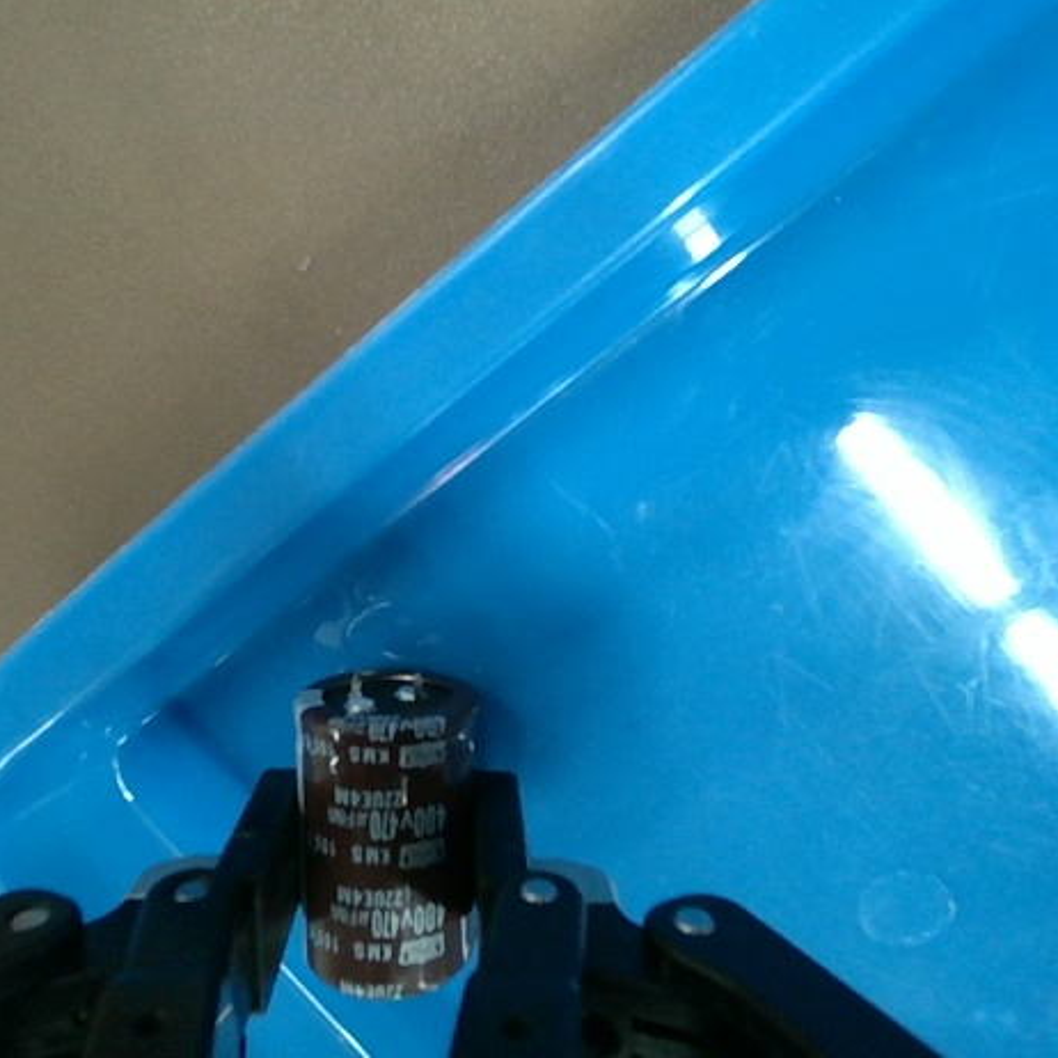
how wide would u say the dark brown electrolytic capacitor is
2.5 centimetres
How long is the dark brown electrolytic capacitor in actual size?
5.0 centimetres
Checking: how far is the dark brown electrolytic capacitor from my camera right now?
13.1 centimetres
